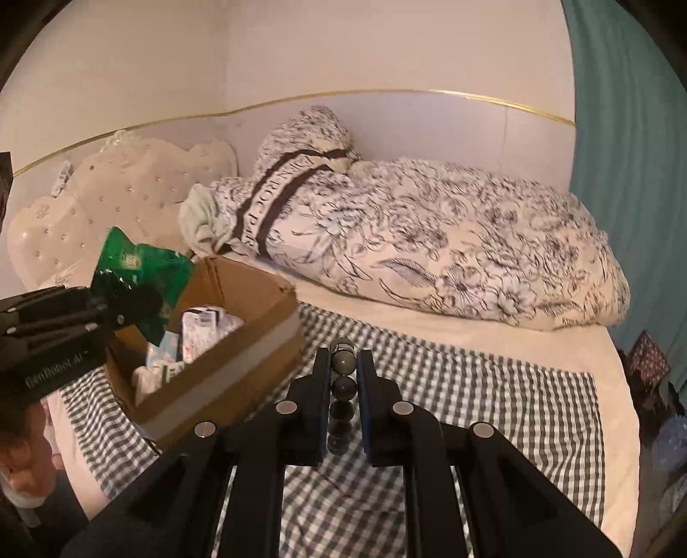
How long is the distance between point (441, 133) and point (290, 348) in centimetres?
109.9

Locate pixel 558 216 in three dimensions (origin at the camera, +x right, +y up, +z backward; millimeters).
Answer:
(572, 192, -513)

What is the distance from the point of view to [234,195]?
2.254ft

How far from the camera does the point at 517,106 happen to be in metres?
0.730

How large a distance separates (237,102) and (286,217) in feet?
4.839

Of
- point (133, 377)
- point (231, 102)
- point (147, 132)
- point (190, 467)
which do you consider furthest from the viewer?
point (231, 102)

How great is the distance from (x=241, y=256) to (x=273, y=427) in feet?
2.663

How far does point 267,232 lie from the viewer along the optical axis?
2.006 ft

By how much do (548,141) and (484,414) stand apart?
1.116m

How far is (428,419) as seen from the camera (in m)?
0.069

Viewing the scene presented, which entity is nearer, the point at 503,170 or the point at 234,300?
the point at 234,300

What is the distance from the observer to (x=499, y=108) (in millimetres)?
782

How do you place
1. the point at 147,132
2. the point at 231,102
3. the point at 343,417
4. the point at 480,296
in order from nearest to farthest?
the point at 343,417 < the point at 480,296 < the point at 147,132 < the point at 231,102

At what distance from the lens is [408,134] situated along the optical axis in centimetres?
104.5

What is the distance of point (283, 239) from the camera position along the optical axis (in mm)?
595

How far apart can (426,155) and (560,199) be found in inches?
26.16

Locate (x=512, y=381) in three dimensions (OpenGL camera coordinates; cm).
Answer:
(27.9, -15.4, -35.5)

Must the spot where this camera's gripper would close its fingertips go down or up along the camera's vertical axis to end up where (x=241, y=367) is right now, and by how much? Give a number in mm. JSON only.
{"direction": "down", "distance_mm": 59}

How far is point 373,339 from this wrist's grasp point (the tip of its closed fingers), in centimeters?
36.1

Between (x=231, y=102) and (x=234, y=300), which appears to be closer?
(x=234, y=300)

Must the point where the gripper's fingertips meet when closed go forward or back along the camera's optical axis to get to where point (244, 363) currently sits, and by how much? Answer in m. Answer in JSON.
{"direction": "forward", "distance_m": 0.169}

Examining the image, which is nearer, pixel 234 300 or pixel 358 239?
pixel 234 300

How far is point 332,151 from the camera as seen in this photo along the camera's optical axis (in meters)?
0.818

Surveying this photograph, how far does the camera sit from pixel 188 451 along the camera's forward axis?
5.1 cm

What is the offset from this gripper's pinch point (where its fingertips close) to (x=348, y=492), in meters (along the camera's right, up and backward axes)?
(0.006, -0.204, -0.117)

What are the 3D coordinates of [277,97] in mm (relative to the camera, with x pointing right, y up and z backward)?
(-391, 1134, -1244)

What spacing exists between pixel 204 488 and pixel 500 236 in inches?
26.23
